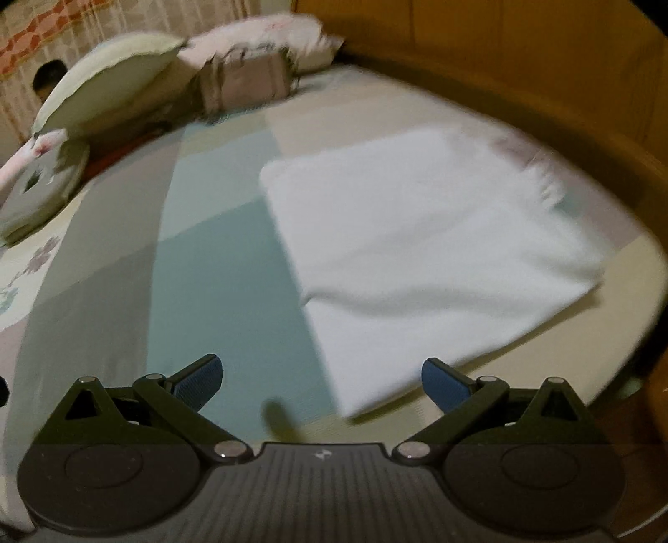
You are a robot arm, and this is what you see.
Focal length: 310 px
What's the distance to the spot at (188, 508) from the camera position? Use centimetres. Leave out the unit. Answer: 4.0
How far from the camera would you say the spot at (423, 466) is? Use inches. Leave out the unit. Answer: 2.1
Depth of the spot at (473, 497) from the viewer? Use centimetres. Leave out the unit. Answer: 4.2
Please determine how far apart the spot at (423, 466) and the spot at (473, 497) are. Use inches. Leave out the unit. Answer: 0.5
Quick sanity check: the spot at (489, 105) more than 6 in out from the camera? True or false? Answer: True.
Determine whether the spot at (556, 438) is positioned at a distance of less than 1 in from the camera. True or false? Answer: False.
